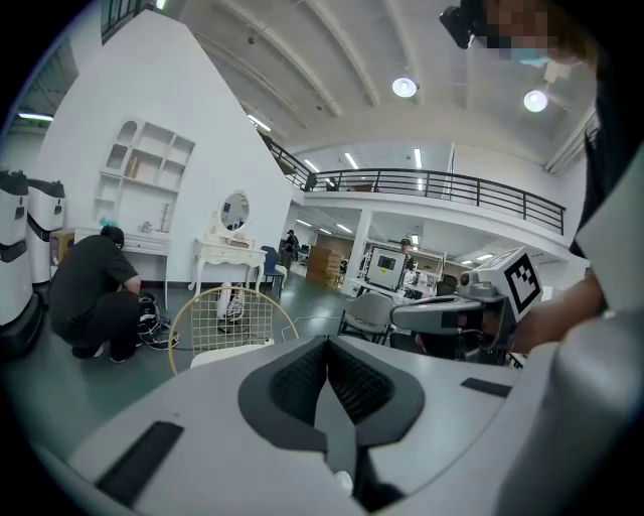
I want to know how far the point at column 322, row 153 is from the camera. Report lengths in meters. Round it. The point at column 322, row 153 sits about 6.28 meters away.
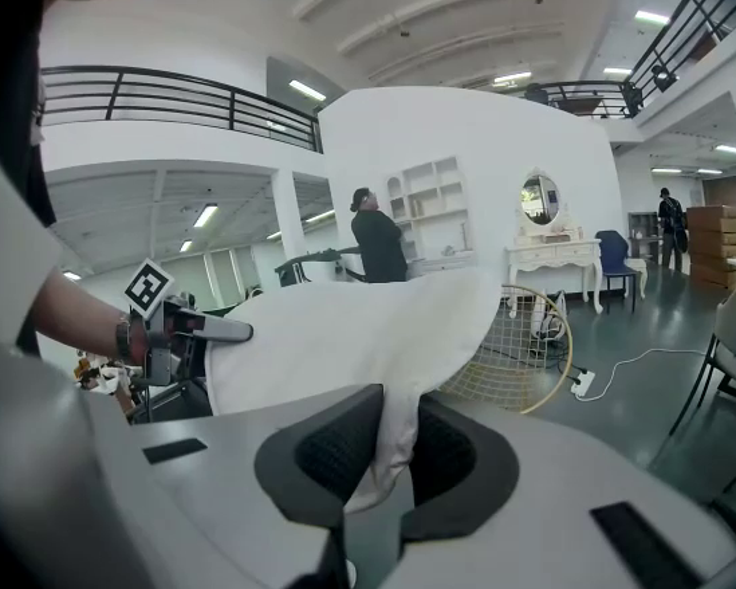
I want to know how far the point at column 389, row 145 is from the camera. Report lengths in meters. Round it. The point at column 389, row 145 sits about 2.42 meters away.
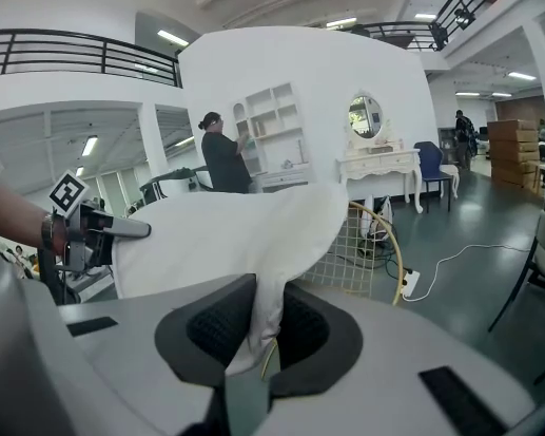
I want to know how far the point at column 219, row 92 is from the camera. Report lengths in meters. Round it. The point at column 219, row 92 sits about 2.13 meters away.
